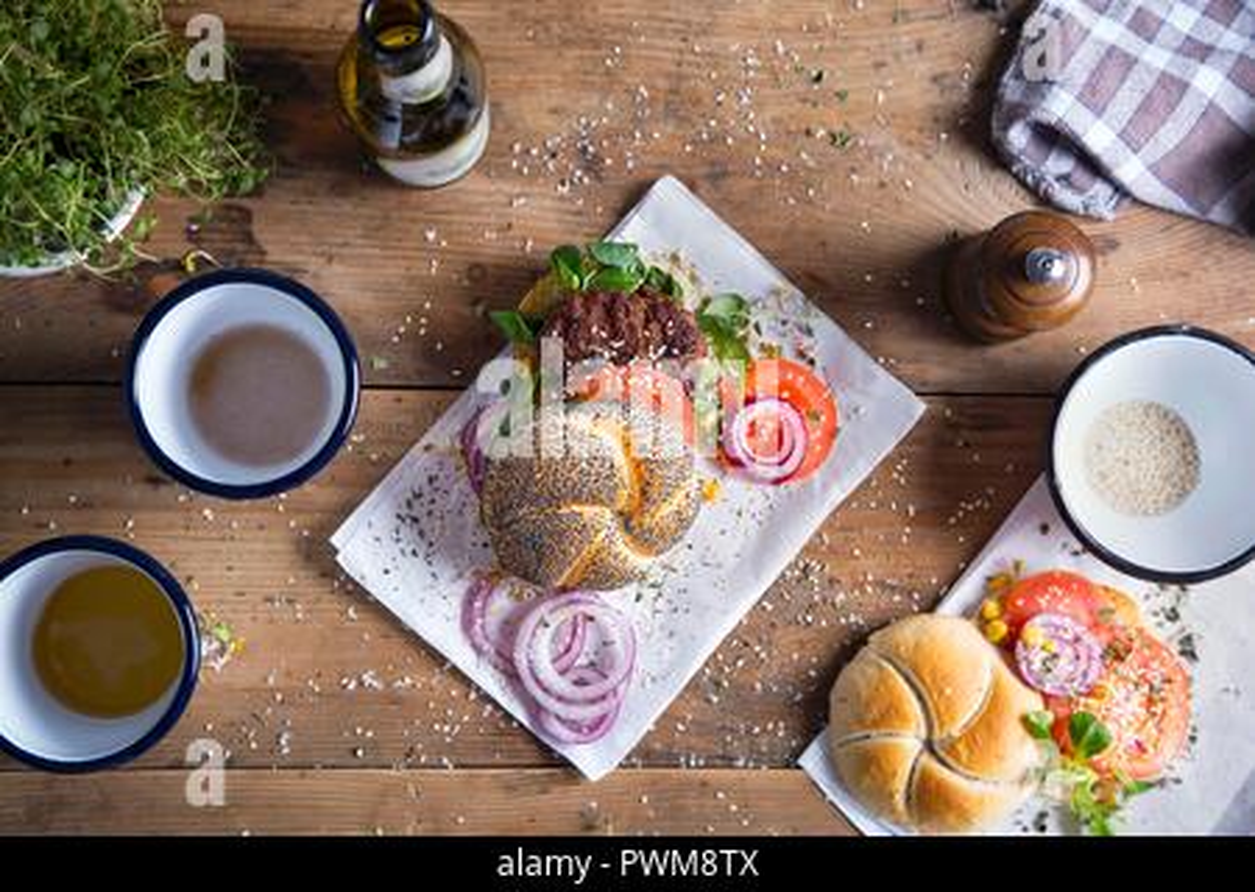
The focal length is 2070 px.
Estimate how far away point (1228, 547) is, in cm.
102.3
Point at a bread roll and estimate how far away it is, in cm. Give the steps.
Location: (932, 728)
Endpoints: (877, 634), (988, 823)
Span in pixels = √((988 - 877)² + (823 - 634)²) = 219 px
True span ≈ 10.6 cm
Distance from the camera = focal length × true span / span in pixels = 2070 × 10.6 / 219 = 100.2 cm
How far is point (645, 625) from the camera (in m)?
1.03
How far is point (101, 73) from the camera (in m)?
0.92
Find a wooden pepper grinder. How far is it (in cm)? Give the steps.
Location: (1022, 277)
Endpoints: (952, 308), (1091, 243)
Span in pixels = √((1091 - 952)² + (308 - 243)²) = 153 px
True span ≈ 7.3 cm
Distance from the camera = focal length × true span / span in pixels = 2070 × 7.3 / 153 = 98.8 cm
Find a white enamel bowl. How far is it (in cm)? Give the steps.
Location: (188, 341)
Endpoints: (146, 450), (324, 305)
Span in pixels = √((324 - 146)² + (450 - 305)²) = 230 px
True span ≈ 10.8 cm
Distance from the camera = focal length × true span / span in pixels = 2070 × 10.8 / 230 = 97.2 cm
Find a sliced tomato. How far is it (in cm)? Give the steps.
Location: (1133, 706)
Endpoints: (1122, 773), (1147, 631)
Span in pixels = √((1147 - 1122)² + (773 - 631)²) = 144 px
True span ≈ 7.1 cm
Distance from the camera = focal length × true span / span in pixels = 2070 × 7.1 / 144 = 102.1 cm
